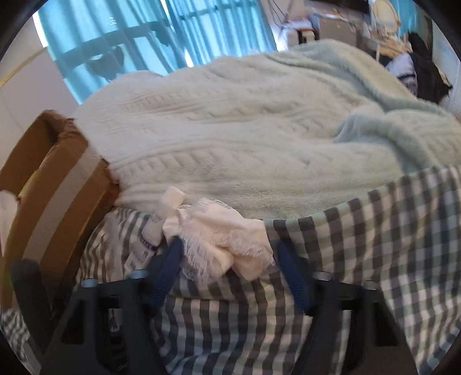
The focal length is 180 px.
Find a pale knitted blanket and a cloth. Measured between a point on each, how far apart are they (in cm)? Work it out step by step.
Pale knitted blanket: pixel (295, 133), depth ≈ 21.5 cm
Cloth: pixel (219, 240), depth ≈ 10.1 cm
Difference across the image ≈ 14.1 cm
Depth difference = 21.5 − 10.1 = 11.4 cm
Straight-line distance = √(difference across the image² + depth difference²) = √(14.1² + 11.4²) = 18.1 cm
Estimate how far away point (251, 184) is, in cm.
14.2
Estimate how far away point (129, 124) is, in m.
0.328
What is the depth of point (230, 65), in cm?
37.8
